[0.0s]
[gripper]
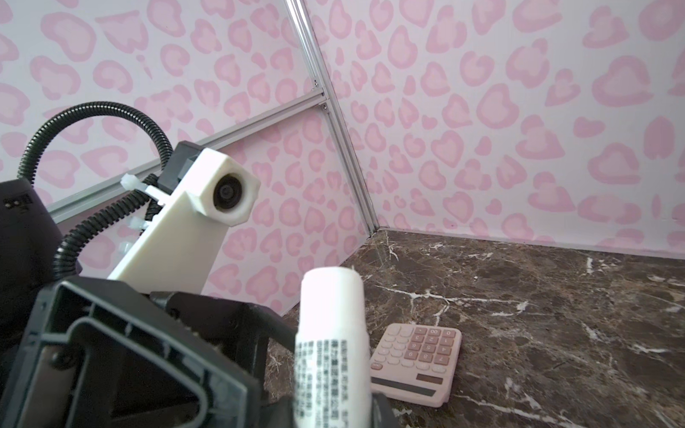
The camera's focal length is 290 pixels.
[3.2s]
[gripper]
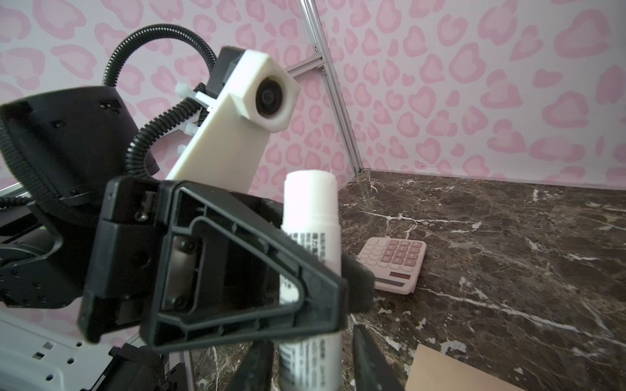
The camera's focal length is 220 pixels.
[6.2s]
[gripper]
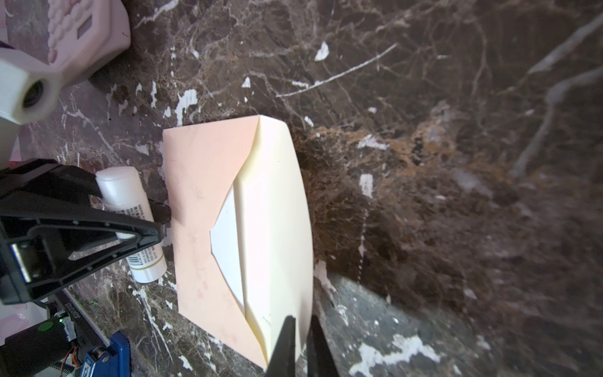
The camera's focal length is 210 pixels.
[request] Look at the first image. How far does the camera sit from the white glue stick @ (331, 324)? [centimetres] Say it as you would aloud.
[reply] Nine centimetres.
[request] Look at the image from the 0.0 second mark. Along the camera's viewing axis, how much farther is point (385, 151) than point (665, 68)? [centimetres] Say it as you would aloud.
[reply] Thirty-seven centimetres.
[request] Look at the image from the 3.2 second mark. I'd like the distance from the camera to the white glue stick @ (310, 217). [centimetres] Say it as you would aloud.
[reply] Eight centimetres.
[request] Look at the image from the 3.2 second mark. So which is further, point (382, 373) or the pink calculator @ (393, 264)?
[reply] The pink calculator @ (393, 264).
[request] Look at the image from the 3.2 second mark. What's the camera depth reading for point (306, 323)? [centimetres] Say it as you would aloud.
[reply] Seven centimetres.
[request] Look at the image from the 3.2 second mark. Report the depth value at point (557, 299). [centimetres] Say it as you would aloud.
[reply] Twenty-eight centimetres.
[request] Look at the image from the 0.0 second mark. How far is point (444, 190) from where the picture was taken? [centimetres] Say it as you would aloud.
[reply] Sixty-nine centimetres.
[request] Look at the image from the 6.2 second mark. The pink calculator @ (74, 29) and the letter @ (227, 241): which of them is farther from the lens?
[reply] The pink calculator.
